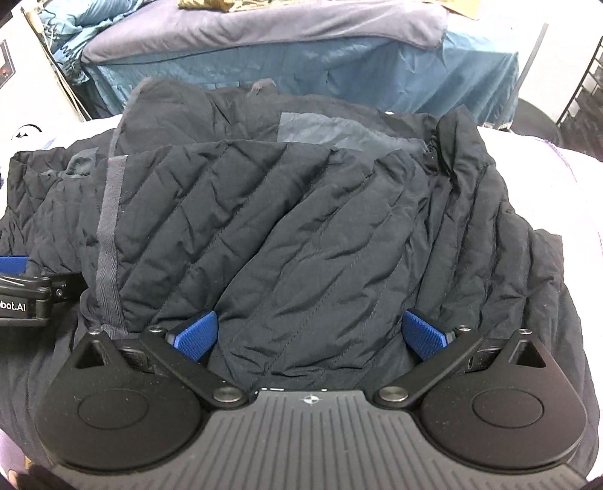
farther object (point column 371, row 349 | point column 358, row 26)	point column 358, row 26
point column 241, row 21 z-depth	474 mm
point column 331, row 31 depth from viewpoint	416 mm
